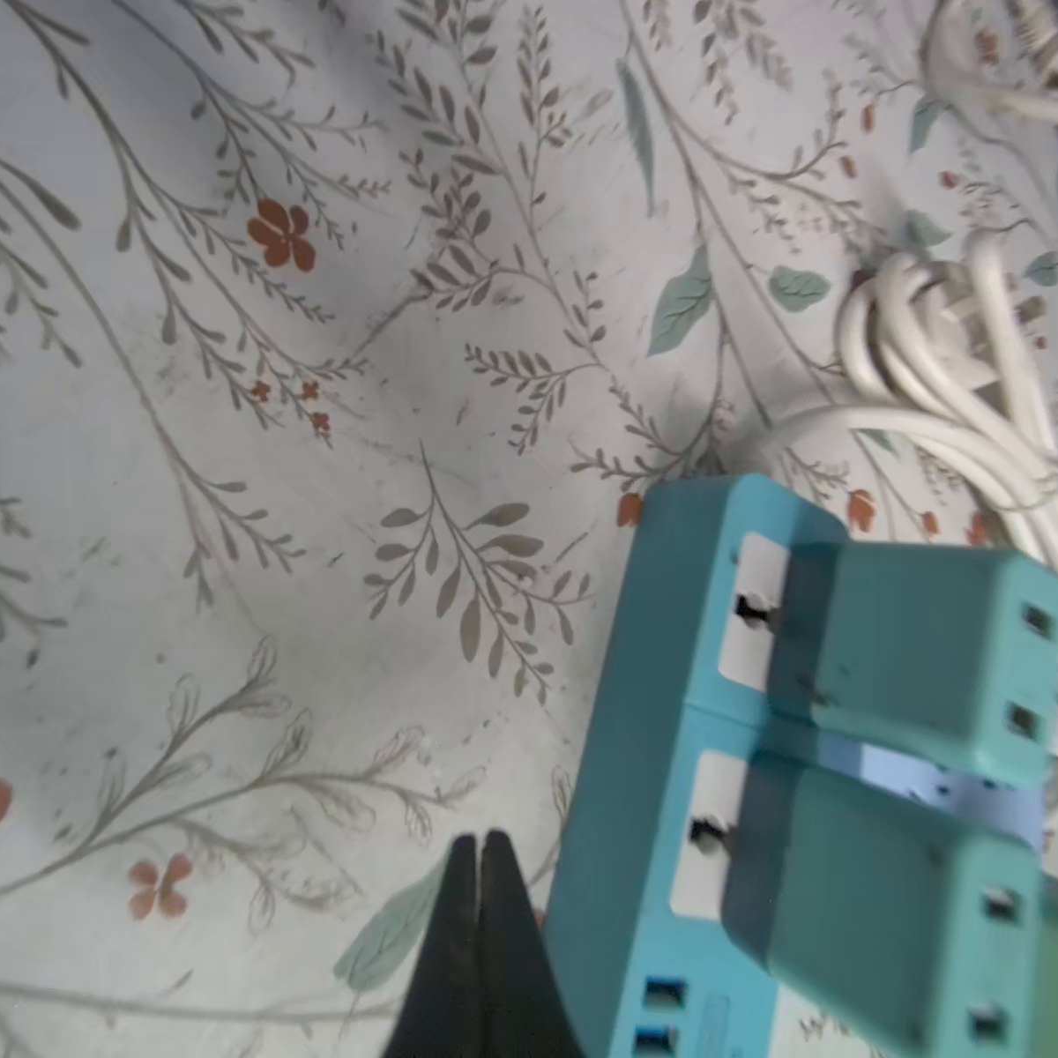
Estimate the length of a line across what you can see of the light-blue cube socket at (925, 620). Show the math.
Actual span: about 3.8 cm
Edges: (904, 752), (937, 548)
Apparent span = sqrt((937 - 904)^2 + (752 - 548)^2) = 207 px
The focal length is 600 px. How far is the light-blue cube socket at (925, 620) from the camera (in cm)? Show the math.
Depth = focal length * actual span / apparent span = 600 * 3.8 / 207 = 11.0 cm
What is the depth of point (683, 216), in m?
0.181
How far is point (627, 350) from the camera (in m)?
0.170
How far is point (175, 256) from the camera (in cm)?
12.2
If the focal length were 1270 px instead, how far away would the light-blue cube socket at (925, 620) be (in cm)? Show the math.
Depth = focal length * actual span / apparent span = 1270 * 3.8 / 207 = 23.3 cm
